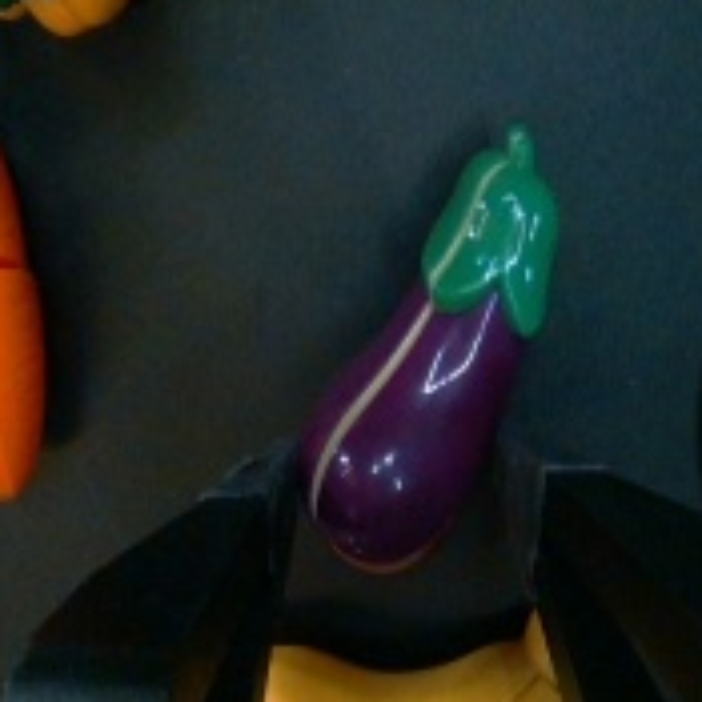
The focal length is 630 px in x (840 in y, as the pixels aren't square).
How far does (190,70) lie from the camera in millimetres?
167

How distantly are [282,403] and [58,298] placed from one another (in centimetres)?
6.9

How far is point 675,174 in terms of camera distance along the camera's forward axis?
153mm

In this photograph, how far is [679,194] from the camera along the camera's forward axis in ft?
0.503

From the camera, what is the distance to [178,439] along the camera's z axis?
0.186m

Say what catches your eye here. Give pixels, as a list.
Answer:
- eggplant (415, 379)

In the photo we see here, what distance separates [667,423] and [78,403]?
0.547 feet

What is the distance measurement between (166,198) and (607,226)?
0.380 ft

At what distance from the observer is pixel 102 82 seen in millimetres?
171

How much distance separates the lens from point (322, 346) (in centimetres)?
17.4

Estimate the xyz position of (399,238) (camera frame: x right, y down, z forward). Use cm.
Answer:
(1.3, -2.2, 16.6)

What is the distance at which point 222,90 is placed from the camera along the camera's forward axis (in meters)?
0.166

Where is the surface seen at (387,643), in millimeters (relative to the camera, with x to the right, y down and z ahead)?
(11, 67, 190)

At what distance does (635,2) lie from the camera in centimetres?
14.8
